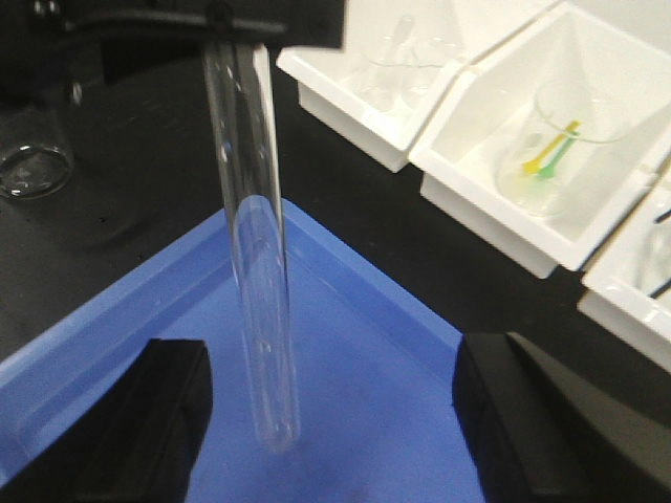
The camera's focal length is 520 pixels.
Depth reading at the spot at [150, 428]?
Answer: 8.5 centimeters or so.
Tell me whether the spot at [53, 453] is closer to the camera than the spot at [49, 245]. (Y/N)
Answer: Y
I need to know: is the spot at [129, 275] over 20 centimeters from the camera? (Y/N)
Answer: Y
Depth check: which is nearer the camera, the spot at [301, 359] or the spot at [559, 194]?
Answer: The spot at [301, 359], I think.
how far is the spot at [129, 275] from the spot at [165, 270] in real life
Answer: ~2.4 centimeters
Quick one: depth of the spot at [165, 270]?
Answer: Depth: 37.6 centimeters.
